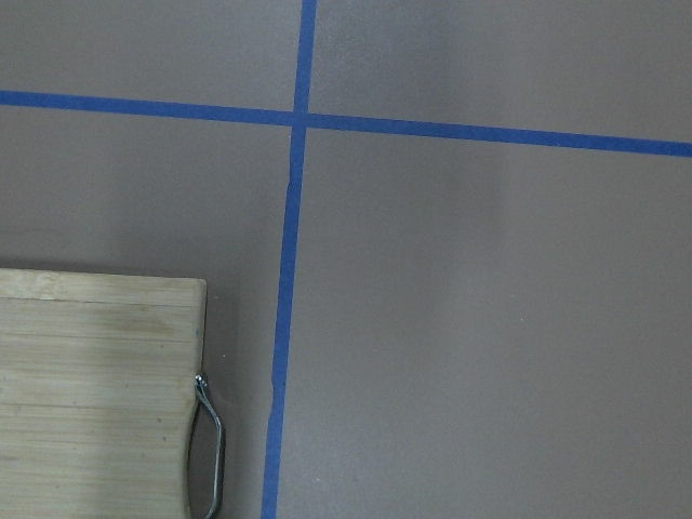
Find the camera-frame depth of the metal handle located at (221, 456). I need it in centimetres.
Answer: about 33.9 centimetres
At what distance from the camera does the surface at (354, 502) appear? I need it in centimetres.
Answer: about 34.4 centimetres
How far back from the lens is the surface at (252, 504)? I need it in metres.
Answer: about 0.341 metres
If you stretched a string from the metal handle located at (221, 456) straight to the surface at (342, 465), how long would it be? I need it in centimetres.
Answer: about 8.3 centimetres
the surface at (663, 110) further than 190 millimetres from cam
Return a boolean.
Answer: true
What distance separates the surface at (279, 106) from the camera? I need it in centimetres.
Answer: about 35.5 centimetres
